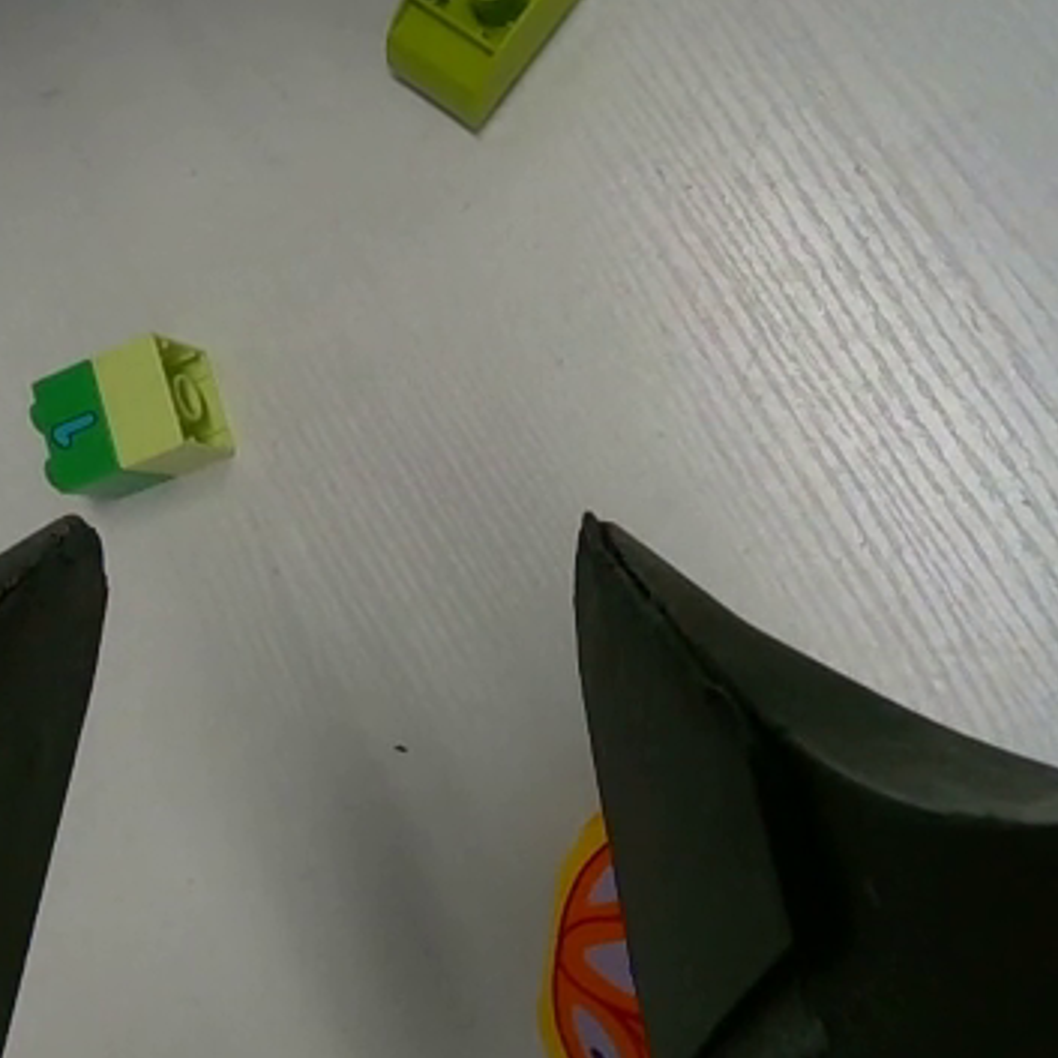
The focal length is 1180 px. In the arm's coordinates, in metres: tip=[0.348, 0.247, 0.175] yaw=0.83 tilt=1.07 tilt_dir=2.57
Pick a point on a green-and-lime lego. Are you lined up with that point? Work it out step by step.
Green-and-lime lego: at (130, 418)
Where the gripper would land if lowered straight down: (537, 578)
Offset right in the picture: about -0.102 m
Offset up in the picture: about 0.040 m
Picture right, in the arm's axes = (cos(yaw), sin(yaw)) = (cos(0.83), sin(0.83)) = (0.675, 0.738)
Picture up, in the arm's axes = (-sin(yaw), cos(yaw)) = (-0.738, 0.675)
Move = offset right * picture right + offset up * picture up = -0.102 * (0.675, 0.738) + 0.040 * (-0.738, 0.675) = (-0.098, -0.048) m
Target = tip + move = (0.348, 0.247) + (-0.098, -0.048) = (0.250, 0.199) m
Distance to move = sqrt((-0.098)^2 + (-0.048)^2) = 0.109 m
Lined up (within 0.02 m)? 0.109 >= 0.02, so no
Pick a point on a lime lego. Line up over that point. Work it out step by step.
Lime lego: at (487, 4)
Where the gripper would land if lowered straight down: (537, 578)
Offset right in the picture: about -0.008 m
Offset up in the picture: about 0.143 m
Picture right, in the arm's axes = (cos(yaw), sin(yaw)) = (cos(0.83), sin(0.83)) = (0.675, 0.738)
Picture up, in the arm's axes = (-sin(yaw), cos(yaw)) = (-0.738, 0.675)
Move = offset right * picture right + offset up * picture up = -0.008 * (0.675, 0.738) + 0.143 * (-0.738, 0.675) = (-0.111, 0.091) m
Target = tip + move = (0.348, 0.247) + (-0.111, 0.091) = (0.237, 0.338) m
Distance to move = sqrt((-0.111)^2 + 0.091^2) = 0.144 m
Lined up before the move (within 0.02 m)? 0.144 >= 0.02, so no
